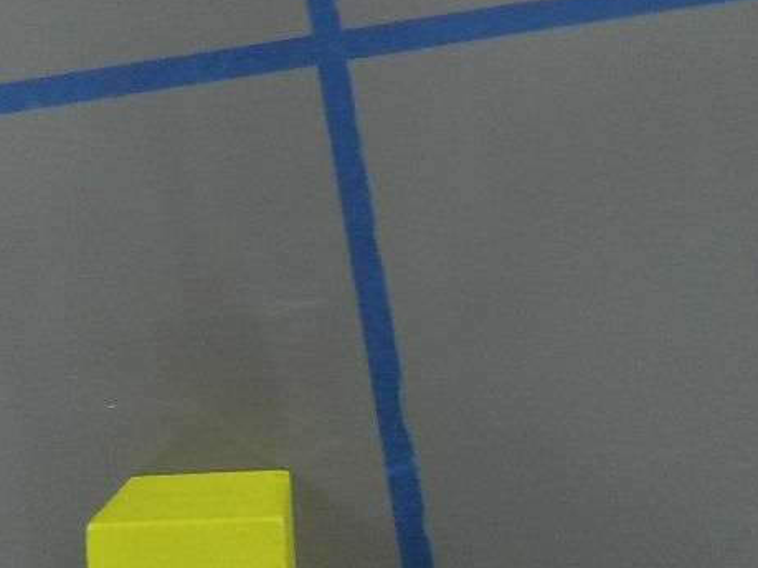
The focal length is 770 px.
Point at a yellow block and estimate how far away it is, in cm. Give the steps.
Pixel: (189, 550)
Edges: (88, 566), (292, 559)
Apparent size = sqrt((292 - 88)**2 + (566 - 559)**2) = 204 px
True size ~ 4.9 cm
Distance = focal length * true size / apparent size = 770 * 4.9 / 204 = 18.5 cm
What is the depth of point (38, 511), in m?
0.237
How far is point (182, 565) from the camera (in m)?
0.183
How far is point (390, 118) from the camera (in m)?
0.238
